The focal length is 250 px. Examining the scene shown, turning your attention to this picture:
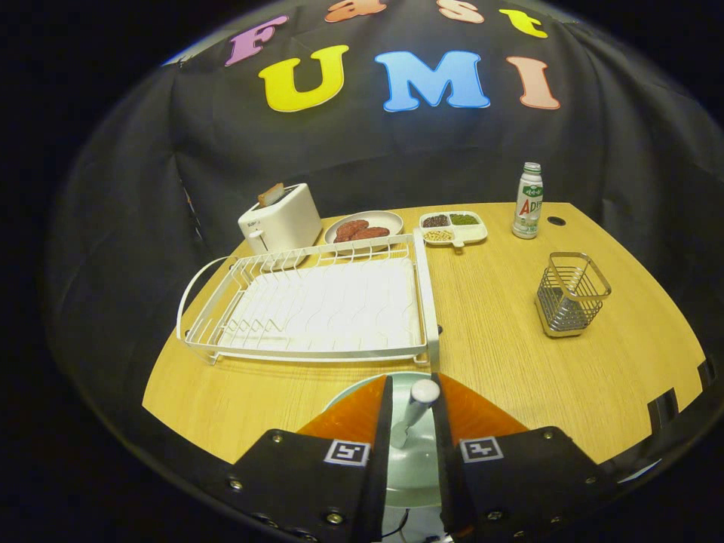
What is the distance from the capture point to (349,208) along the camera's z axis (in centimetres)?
82.0

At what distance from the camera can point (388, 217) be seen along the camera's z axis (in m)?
0.636

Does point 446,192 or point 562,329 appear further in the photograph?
point 446,192

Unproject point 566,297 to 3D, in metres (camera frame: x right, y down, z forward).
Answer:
(0.241, 0.034, 0.218)

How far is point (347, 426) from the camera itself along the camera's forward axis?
84mm

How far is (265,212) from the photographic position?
18.42 inches

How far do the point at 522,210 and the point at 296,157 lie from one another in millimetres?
694

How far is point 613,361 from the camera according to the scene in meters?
0.167

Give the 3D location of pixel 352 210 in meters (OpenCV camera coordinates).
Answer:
(-0.038, -0.237, 0.824)

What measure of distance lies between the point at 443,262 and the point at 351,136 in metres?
0.559

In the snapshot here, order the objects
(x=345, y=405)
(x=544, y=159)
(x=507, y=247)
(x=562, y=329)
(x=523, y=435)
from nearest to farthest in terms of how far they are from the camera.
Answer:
(x=523, y=435), (x=345, y=405), (x=562, y=329), (x=507, y=247), (x=544, y=159)

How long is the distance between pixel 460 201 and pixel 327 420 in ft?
2.751

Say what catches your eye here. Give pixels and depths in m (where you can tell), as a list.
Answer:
- table (564, 377): 0.191 m
- spoon (417, 407)
- bottle (529, 200): 0.402 m
- pale green plate (406, 460): 0.167 m
- wire basket (570, 296)
- dish rack (315, 302): 0.415 m

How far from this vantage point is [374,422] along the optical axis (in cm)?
8.6

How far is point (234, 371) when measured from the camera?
0.331m

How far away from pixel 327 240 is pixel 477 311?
0.386 metres

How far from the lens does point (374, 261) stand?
1.571 ft

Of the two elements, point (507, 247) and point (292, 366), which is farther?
point (507, 247)
